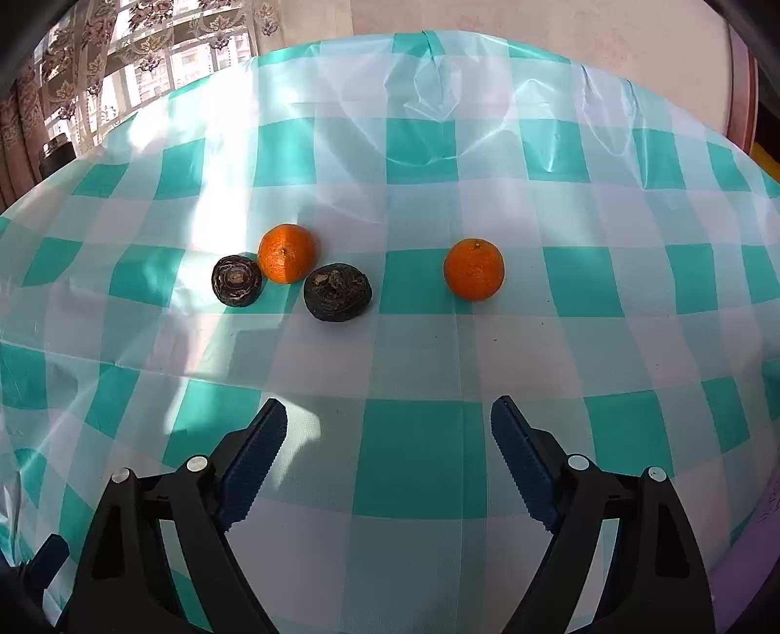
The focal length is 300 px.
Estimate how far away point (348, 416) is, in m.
0.14
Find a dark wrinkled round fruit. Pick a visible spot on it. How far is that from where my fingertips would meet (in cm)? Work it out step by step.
Where the fingertips would meet: at (394, 407), depth: about 12.9 cm
Dark wrinkled round fruit: at (337, 291), depth: about 16.5 cm
Ahead = object depth - fingertip depth = 16.5 - 12.9 = 3.6 cm
Right of the fingertips: about -3.1 cm
Down from the fingertips: about -5.5 cm
Total distance = sqrt(ahead^2 + right^2 + down^2) = sqrt(3.6^2 + (-3.1)^2 + (-5.5)^2) = 7.3 cm
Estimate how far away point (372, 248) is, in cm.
21.0
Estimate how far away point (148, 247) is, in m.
0.18
